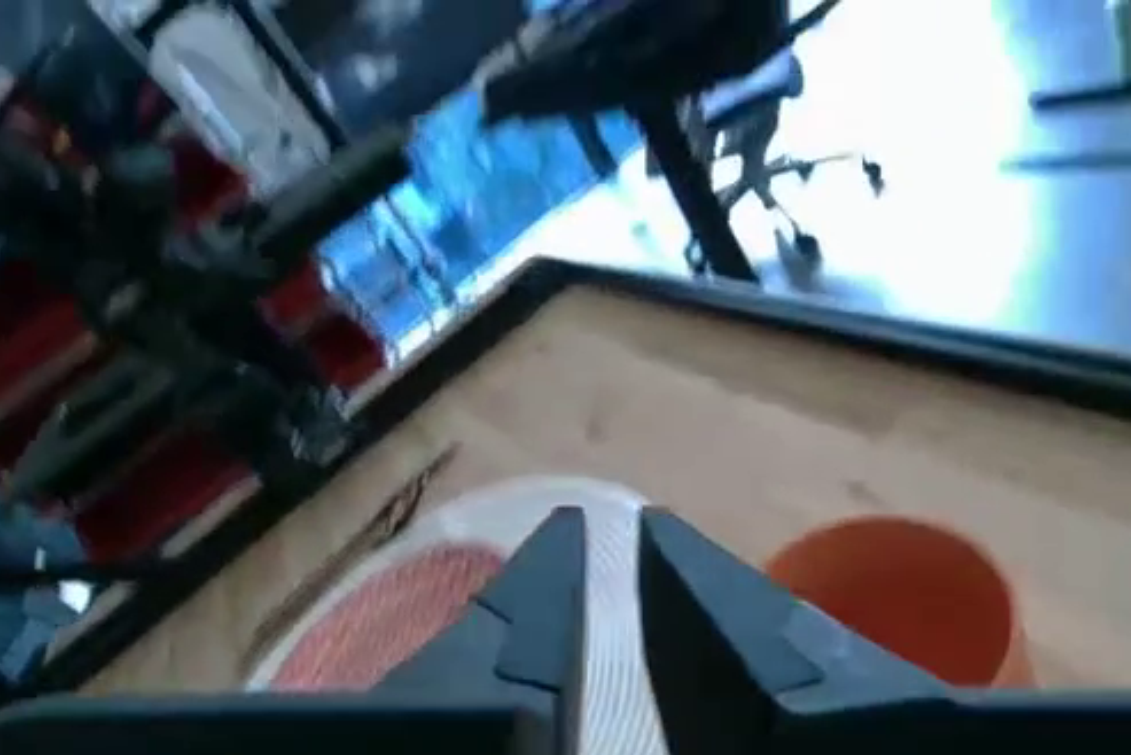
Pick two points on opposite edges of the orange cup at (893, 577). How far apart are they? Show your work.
True size ~ 6.9 cm
Opposite edges: (810, 533), (1027, 647)
Size in pixels = sqrt((1027 - 810)**2 + (647 - 533)**2) = 245 px
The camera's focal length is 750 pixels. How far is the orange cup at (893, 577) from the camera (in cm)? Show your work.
Distance = focal length * true size / size in pixels = 750 * 6.9 / 245 = 21.1 cm
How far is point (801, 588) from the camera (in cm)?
24.2
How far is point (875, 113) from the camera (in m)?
2.732
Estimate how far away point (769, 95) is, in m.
2.231
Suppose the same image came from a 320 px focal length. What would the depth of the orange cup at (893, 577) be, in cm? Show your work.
Distance = focal length * true size / size in pixels = 320 * 6.9 / 245 = 9.0 cm
